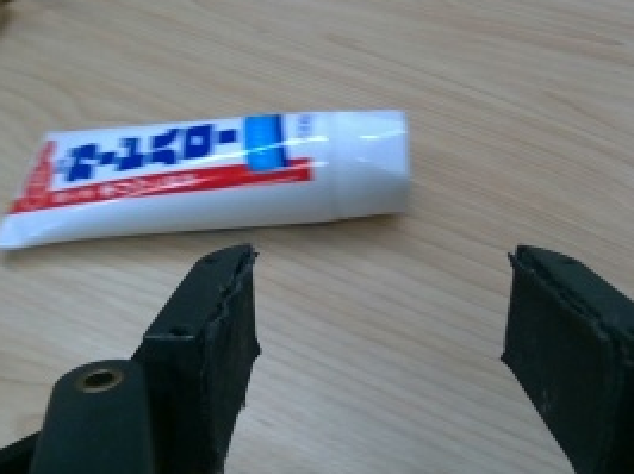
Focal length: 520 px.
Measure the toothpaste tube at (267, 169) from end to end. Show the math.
Real size ≈ 14.3 cm
Opposite edges: (22, 191), (407, 157)
Size in the image = √((407 − 22)² + (191 − 157)²) = 386 px
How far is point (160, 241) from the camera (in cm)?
19.8
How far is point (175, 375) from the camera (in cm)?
6.9
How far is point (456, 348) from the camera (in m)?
0.169
